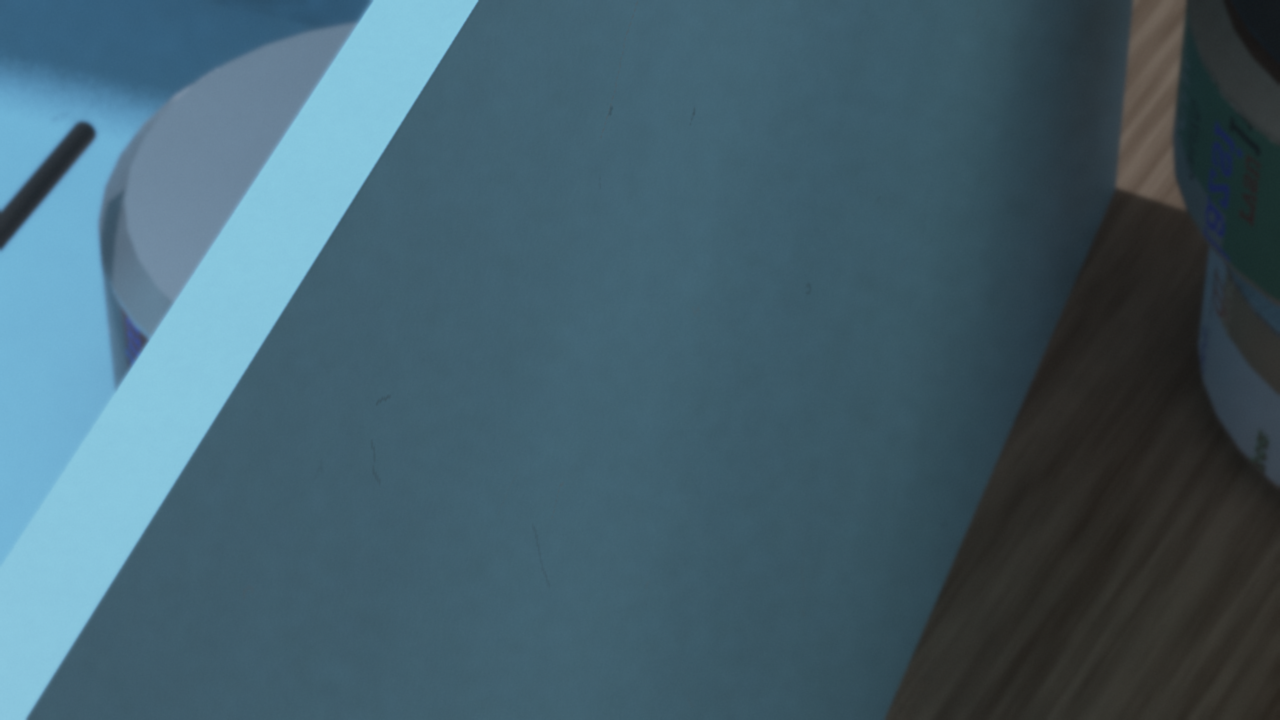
Give the depth of pixel (x=208, y=42) relative to the camera.
0.703 meters
Give the depth of pixel (x=75, y=251) relative to the camera.
0.666 meters
Give the depth of pixel (x=404, y=29) relative to the camera.
0.355 meters
Give the depth of pixel (x=414, y=533) relative to the camera.
0.374 meters
Give the depth of pixel (x=833, y=446) relative to the camera.
0.527 meters
Give the depth of pixel (x=204, y=133) relative to the camera.
0.631 meters
Camera-to-pixel (x=6, y=506) range?
0.625 meters
